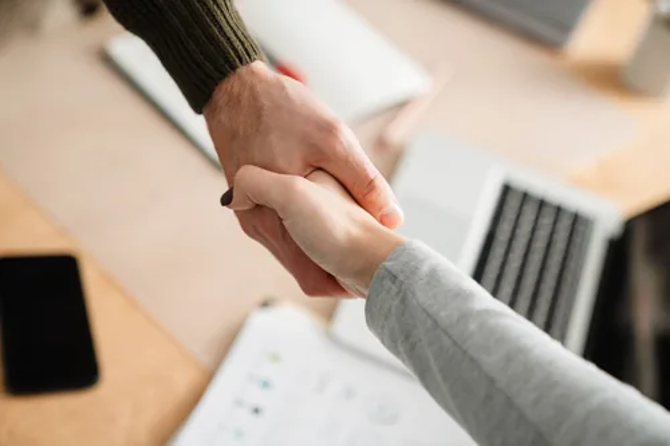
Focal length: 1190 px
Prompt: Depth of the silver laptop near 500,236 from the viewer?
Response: 119 cm

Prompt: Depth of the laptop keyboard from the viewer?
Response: 119 cm

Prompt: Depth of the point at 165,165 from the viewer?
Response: 117 cm

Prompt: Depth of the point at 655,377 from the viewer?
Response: 105 cm

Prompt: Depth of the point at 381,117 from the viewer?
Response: 128 cm

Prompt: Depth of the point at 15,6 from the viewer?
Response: 120 cm

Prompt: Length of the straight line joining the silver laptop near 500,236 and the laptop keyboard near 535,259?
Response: 4 cm

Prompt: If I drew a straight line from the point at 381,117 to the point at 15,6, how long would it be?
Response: 40 cm

